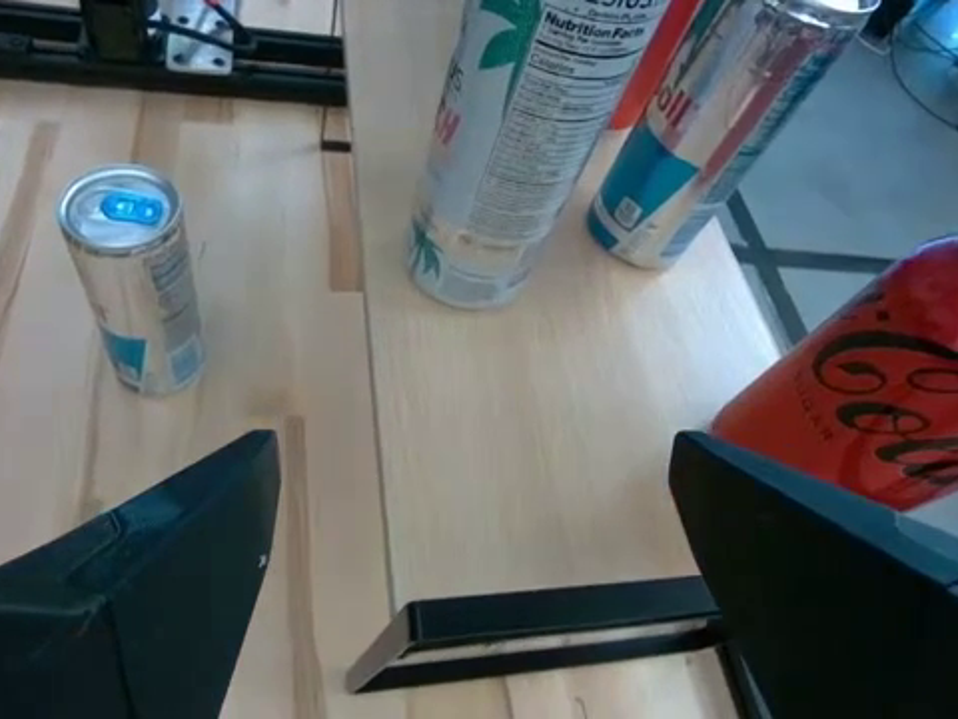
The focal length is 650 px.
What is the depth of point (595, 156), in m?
0.360
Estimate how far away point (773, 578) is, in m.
0.081
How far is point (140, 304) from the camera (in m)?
0.312
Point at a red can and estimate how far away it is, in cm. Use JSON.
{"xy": [895, 400], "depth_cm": 18.3}
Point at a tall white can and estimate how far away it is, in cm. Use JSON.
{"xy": [517, 138], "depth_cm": 20.8}
